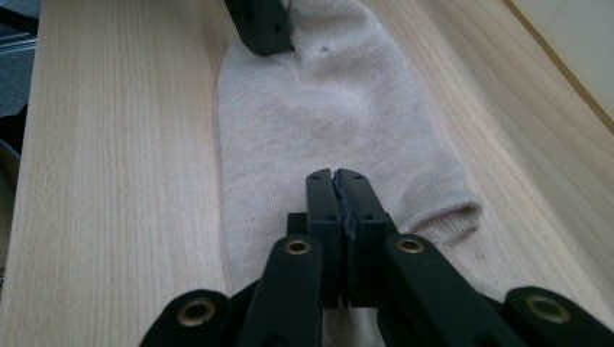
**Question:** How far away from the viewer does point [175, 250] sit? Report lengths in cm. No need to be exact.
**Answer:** approximately 11 cm

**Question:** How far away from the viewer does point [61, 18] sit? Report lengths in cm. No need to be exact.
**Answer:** approximately 17 cm

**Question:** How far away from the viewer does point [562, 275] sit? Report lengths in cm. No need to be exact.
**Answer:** approximately 10 cm

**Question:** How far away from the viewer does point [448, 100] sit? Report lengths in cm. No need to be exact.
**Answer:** approximately 14 cm

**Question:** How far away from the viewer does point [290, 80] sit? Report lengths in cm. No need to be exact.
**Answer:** approximately 13 cm

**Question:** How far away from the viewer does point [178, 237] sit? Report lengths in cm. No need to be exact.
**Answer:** approximately 11 cm

